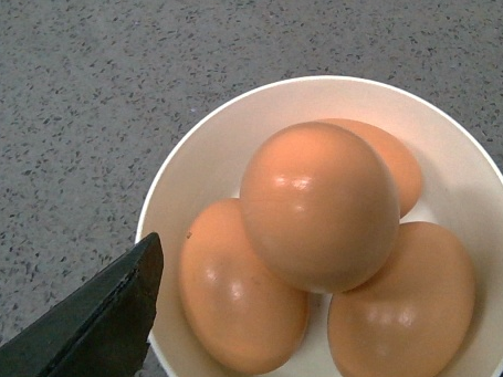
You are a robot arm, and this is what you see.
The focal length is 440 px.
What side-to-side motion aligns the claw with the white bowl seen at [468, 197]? right by 48 mm
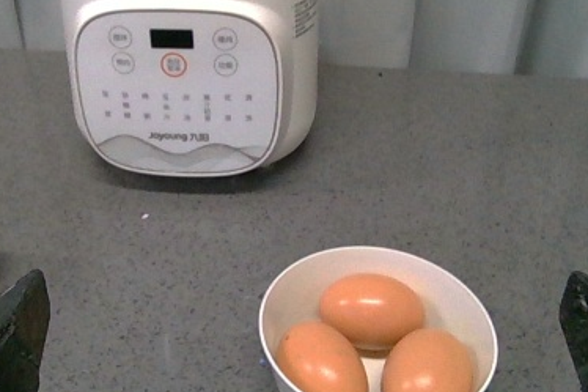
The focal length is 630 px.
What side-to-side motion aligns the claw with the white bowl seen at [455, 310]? right by 107 mm
